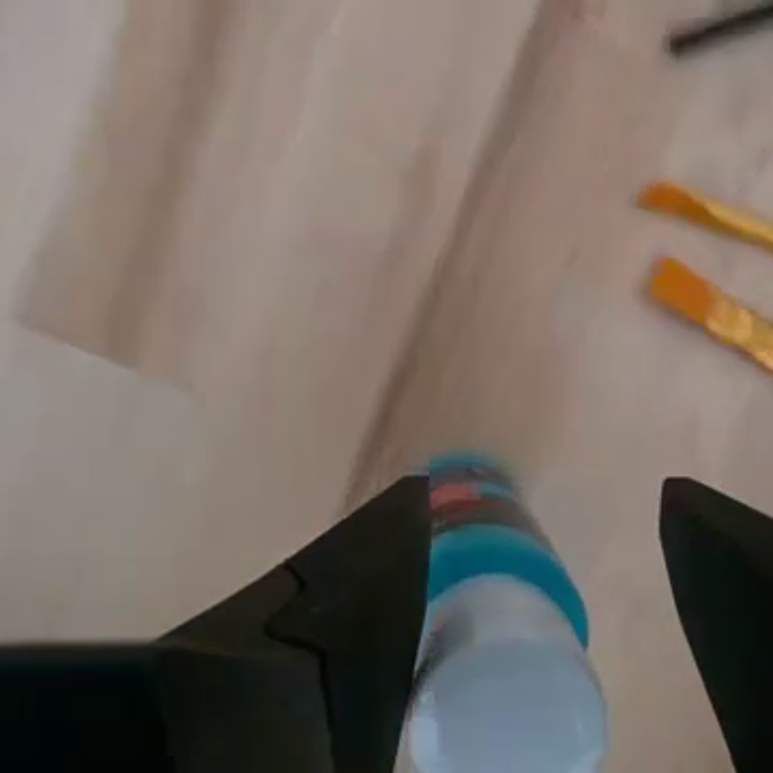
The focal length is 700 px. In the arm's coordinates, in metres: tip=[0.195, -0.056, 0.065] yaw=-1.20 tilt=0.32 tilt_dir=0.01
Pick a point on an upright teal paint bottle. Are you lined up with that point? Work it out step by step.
Upright teal paint bottle: pixel (492, 623)
Where the gripper would land: (493, 450)
Error right in the picture ≈ -0.012 m
Error up in the picture ≈ -0.011 m
Picture right, in the arm's axes = (cos(yaw), sin(yaw)) = (cos(-1.20), sin(-1.20)) = (0.362, -0.932)
Picture up, in the arm's axes = (-sin(yaw), cos(yaw)) = (0.932, 0.362)
Move = error right × picture right + error up × picture up = -0.012 × (0.362, -0.932) + (-0.011) × (0.932, 0.362) = (-0.015, 0.007) m
New position = tip + move = (0.195, -0.056) + (-0.015, 0.007) = (0.180, -0.049) m
Length of the move = √((-0.015)² + 0.007²) = 0.017 m
Lined up (within 0.02 m)? 0.017 < 0.02, so yes
